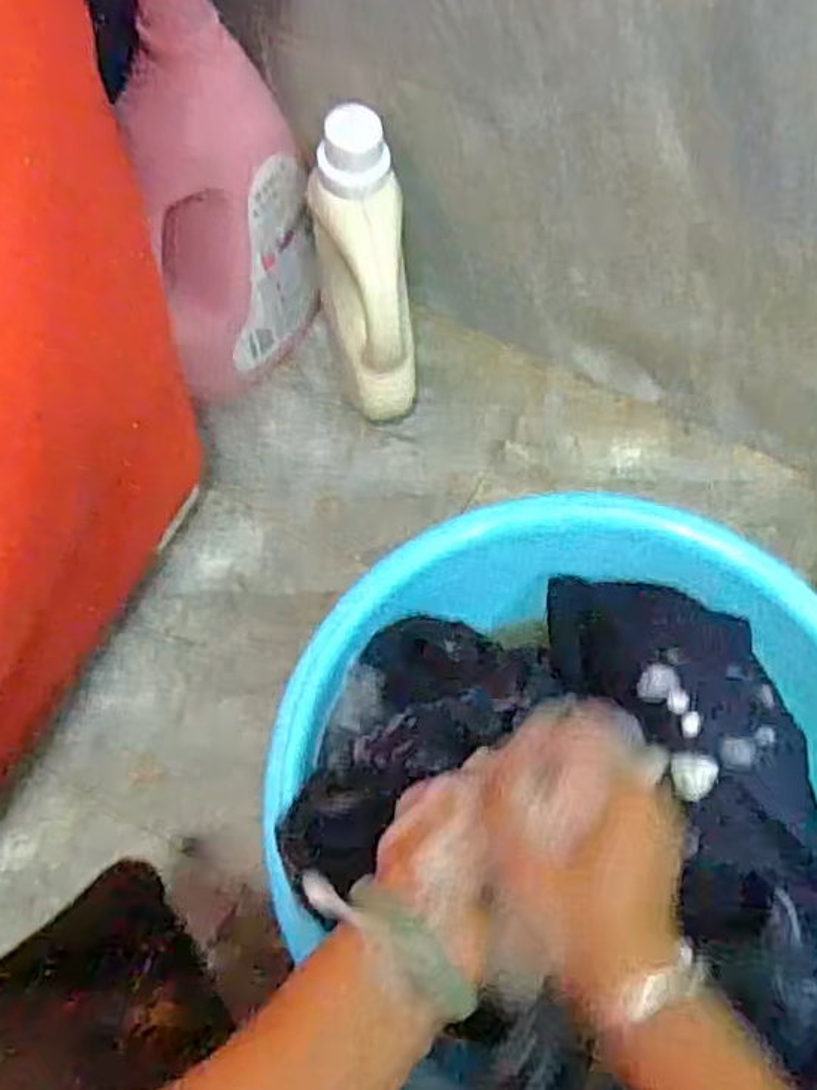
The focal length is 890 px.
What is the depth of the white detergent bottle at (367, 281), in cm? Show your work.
Edges: (340, 104), (386, 423)
True size ≈ 29.4 cm
Apparent size = √((386 - 340)² + (423 - 104)²) = 322 px
Depth = focal length × true size / apparent size = 890 × 29.4 / 322 = 81.3 cm
